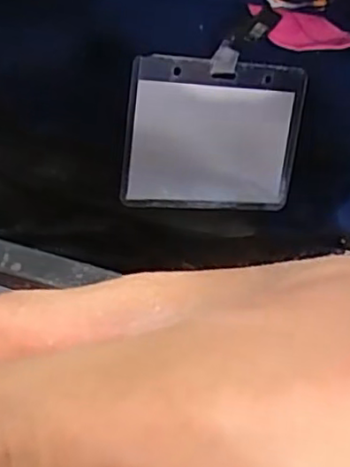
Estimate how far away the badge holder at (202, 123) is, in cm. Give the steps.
Edges: (126, 131), (298, 131)
Real size ≈ 9.6 cm
Apparent size = 298 - 126 = 172 px
Focal length ≈ 630 px
Depth = focal length × real size / apparent size = 630 × 9.6 / 172 = 35.2 cm
